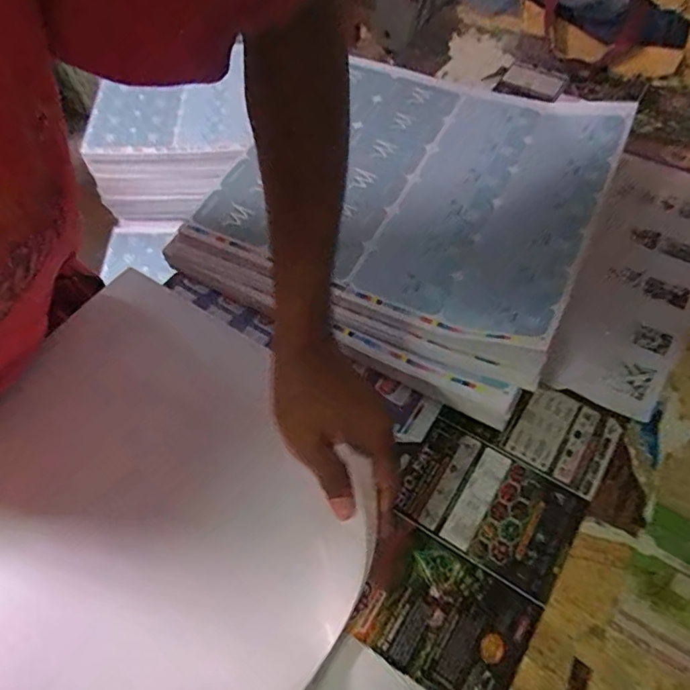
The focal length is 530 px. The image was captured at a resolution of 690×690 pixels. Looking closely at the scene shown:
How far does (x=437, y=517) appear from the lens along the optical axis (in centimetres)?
44.9

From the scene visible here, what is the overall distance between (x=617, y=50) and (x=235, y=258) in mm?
597

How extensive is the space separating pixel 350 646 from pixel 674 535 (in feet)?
0.892

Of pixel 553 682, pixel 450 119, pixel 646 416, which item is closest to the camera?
pixel 553 682

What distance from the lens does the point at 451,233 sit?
1.884 feet

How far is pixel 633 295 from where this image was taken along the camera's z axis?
0.566m

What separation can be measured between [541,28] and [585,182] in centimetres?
33.7

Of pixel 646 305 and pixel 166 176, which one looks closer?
pixel 646 305

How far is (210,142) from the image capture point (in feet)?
3.886

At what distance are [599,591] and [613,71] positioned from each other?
0.708 meters

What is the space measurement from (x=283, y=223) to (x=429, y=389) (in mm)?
209

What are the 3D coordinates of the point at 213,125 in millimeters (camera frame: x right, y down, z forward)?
(-295, -493, 1202)

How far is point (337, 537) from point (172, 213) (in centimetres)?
104.6

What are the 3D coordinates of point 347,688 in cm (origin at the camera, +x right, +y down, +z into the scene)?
(0.2, 24.9, 38.8)

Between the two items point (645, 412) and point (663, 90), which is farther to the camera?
point (663, 90)

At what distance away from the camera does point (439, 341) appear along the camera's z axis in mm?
498

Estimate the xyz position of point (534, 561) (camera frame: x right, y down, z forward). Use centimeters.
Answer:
(15.1, 17.3, 42.7)

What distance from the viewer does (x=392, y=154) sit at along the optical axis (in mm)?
653

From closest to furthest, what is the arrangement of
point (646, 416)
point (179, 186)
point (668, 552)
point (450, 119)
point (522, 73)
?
1. point (668, 552)
2. point (646, 416)
3. point (450, 119)
4. point (522, 73)
5. point (179, 186)

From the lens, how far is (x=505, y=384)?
0.471m

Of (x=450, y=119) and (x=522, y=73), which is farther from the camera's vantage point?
(x=522, y=73)

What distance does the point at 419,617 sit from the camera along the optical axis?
1.346ft

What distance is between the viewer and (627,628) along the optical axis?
399mm
